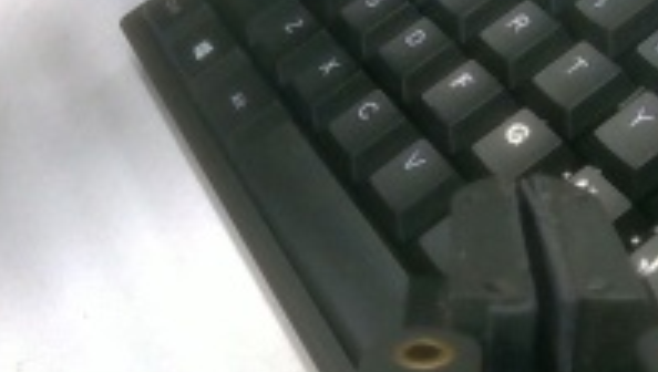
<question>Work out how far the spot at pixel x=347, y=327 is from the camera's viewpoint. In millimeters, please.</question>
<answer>130 mm</answer>
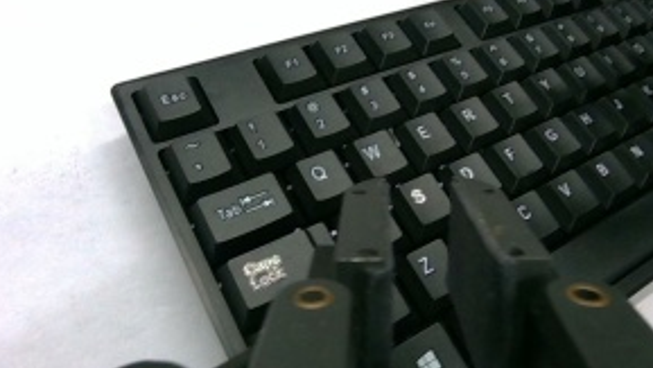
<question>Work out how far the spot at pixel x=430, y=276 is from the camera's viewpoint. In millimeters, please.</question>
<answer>130 mm</answer>
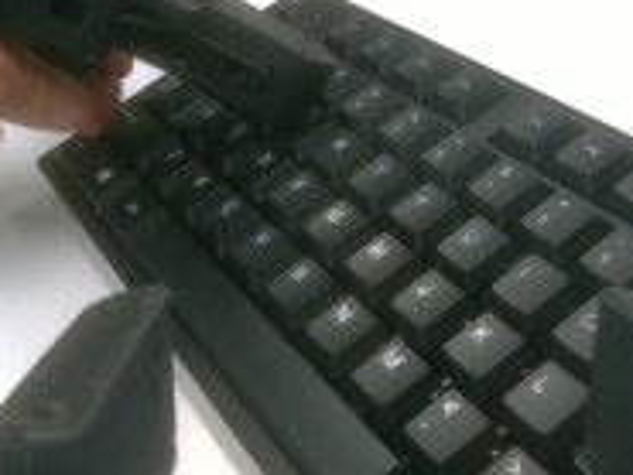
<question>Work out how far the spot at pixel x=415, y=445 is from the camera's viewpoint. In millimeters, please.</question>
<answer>152 mm</answer>
